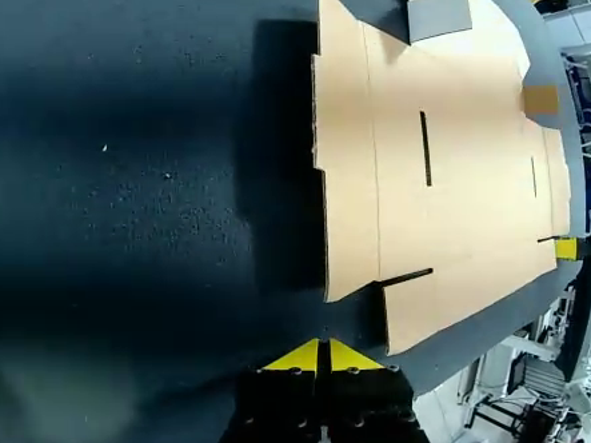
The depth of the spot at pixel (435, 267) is 0.144 meters.
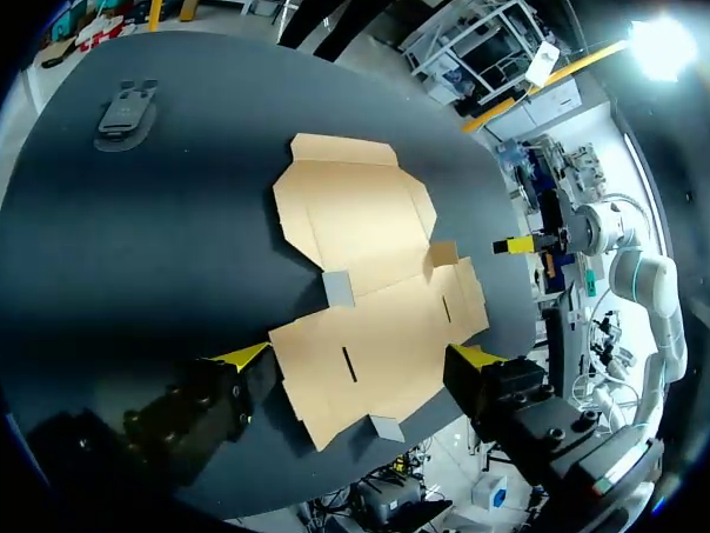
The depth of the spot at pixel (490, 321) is 0.449 meters.
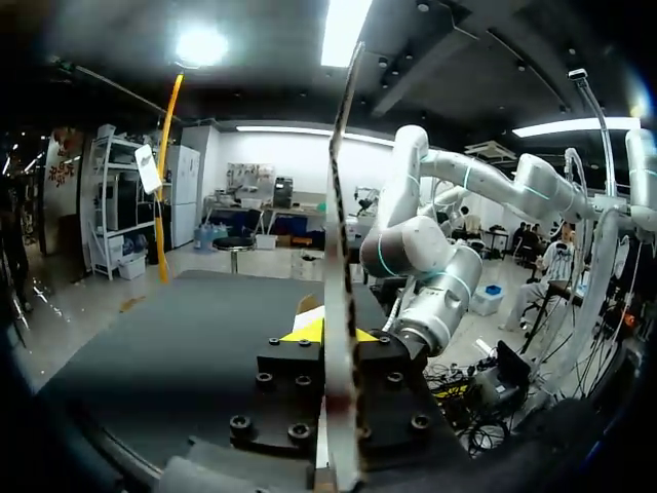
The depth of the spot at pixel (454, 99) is 2.908 meters.
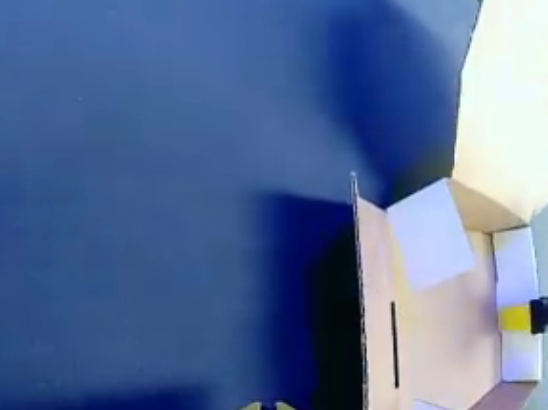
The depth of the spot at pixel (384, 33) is 0.256 meters.
